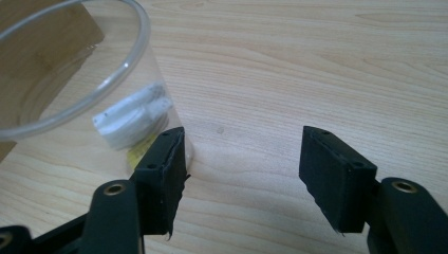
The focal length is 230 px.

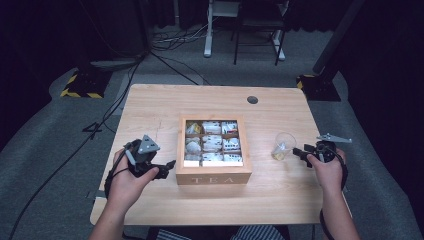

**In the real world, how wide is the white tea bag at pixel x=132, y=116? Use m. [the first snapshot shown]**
0.023

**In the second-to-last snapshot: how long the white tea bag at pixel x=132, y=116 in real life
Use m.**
0.038

